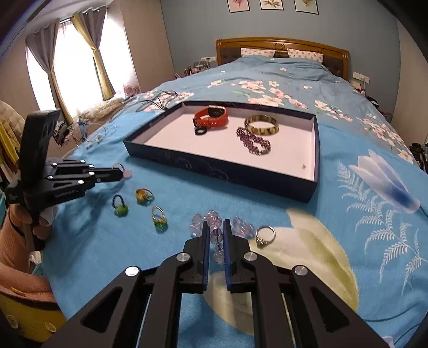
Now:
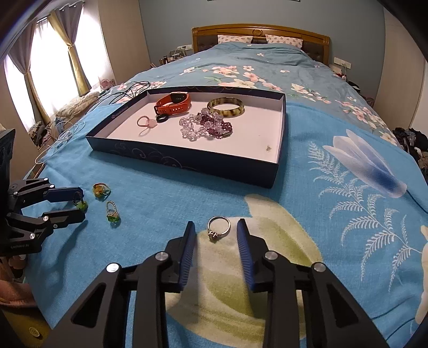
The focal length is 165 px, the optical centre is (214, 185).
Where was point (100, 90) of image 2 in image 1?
[124, 96]
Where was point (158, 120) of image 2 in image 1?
[196, 133]
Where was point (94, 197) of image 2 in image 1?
[136, 202]
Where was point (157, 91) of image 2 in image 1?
[193, 103]
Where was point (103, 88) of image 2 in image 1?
[127, 95]
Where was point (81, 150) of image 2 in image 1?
[115, 154]
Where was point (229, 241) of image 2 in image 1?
[274, 248]
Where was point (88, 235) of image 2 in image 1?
[129, 239]
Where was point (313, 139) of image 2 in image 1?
[340, 159]
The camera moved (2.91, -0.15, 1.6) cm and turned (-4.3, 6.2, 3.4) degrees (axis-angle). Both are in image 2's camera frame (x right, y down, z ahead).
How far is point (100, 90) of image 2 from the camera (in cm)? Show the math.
Match in image 1: (124, 96)
Lens distortion: too large to triangulate
Depth by eye: about 173.4 cm
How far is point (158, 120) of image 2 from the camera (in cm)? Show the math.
Match in image 1: (196, 133)
Lens distortion: too large to triangulate
Depth by eye: about 25.0 cm
